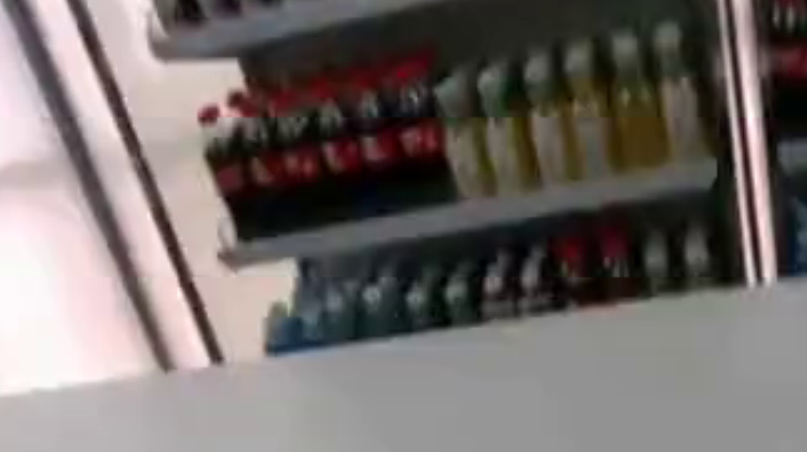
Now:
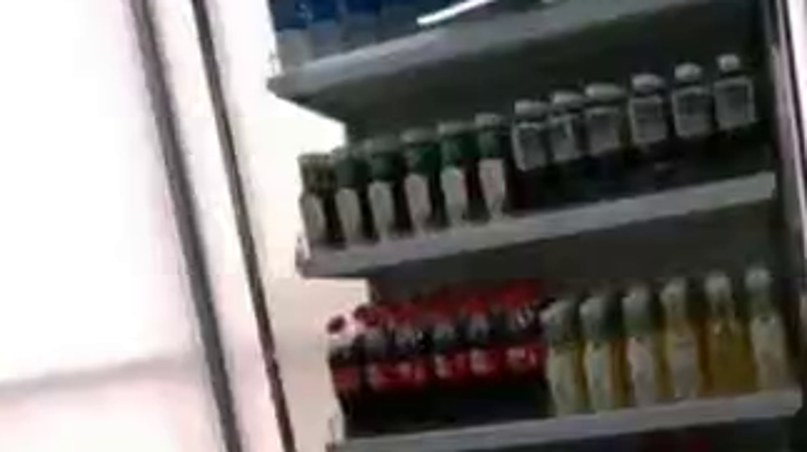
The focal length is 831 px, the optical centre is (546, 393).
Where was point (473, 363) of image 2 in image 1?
[366, 150]
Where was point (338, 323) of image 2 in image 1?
[211, 112]
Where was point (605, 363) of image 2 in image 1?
[509, 141]
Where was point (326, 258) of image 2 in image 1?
[184, 36]
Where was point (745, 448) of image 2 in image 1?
[659, 224]
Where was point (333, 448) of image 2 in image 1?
[226, 255]
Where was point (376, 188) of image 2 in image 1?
out of view
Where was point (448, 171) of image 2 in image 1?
out of view
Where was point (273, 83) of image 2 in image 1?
out of view
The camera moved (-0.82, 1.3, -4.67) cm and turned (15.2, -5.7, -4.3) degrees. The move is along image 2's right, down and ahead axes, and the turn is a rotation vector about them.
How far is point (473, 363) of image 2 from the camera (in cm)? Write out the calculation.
Match in image 1: (366, 150)
Lens distortion: small
Corrected for the turn = (366, 150) rotated by (-15.2, 5.7, 4.3) degrees = (467, 370)
Parallax in y = 370 - 363 = 7 px, too small to triangulate
Depth by eye ≈ 153.6 cm
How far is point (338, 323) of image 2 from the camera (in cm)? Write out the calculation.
Match in image 1: (211, 112)
Lens distortion: small
Corrected for the turn = (211, 112) rotated by (-15.2, 5.7, 4.3) degrees = (331, 328)
Parallax in x = 331 - 338 = -7 px, too small to triangulate
Depth by eye ≈ 166.2 cm
